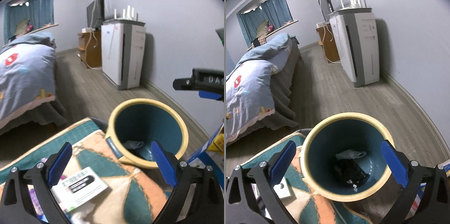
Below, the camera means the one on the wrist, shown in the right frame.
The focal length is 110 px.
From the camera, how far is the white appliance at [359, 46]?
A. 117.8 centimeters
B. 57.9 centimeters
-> B
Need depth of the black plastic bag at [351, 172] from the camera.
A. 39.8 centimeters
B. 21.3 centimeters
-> A
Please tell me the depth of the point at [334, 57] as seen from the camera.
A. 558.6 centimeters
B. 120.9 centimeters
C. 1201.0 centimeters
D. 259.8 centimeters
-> B
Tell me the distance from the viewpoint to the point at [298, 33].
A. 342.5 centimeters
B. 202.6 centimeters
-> B
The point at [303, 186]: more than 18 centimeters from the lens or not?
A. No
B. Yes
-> B
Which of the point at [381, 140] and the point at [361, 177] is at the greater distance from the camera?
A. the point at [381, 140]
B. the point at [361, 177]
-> B
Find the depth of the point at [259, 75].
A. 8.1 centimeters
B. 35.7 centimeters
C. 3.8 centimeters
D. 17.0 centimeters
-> B
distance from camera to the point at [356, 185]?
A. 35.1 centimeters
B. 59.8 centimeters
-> A
